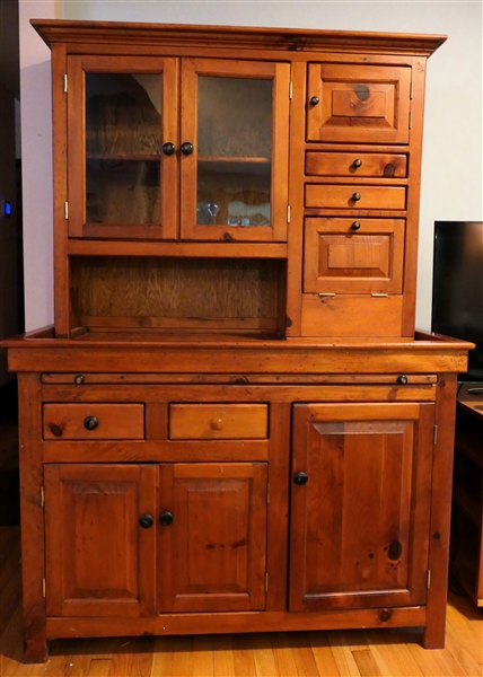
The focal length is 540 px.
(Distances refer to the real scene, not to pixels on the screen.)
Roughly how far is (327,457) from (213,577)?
486 mm

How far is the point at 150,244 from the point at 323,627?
126 cm

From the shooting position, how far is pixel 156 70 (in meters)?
1.56

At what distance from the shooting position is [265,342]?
1547 mm

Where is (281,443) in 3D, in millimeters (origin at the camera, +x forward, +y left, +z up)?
(1569, -116, -305)

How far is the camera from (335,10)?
6.61ft

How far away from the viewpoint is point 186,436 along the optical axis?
5.08 ft

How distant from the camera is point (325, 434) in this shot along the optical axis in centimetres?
158

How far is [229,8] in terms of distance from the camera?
1996mm

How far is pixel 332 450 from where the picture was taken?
1587 millimetres

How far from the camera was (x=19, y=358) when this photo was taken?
4.90ft

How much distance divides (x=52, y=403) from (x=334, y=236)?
3.12 feet

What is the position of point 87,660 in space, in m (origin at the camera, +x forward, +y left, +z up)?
(1.60, 0.45, -0.95)

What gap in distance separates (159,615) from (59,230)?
1.17 meters

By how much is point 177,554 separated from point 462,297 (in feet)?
4.26

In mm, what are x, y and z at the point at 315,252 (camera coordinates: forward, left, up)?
(1626, -221, 258)

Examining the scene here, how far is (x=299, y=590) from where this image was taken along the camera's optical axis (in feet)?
5.29

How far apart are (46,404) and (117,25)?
3.53 ft
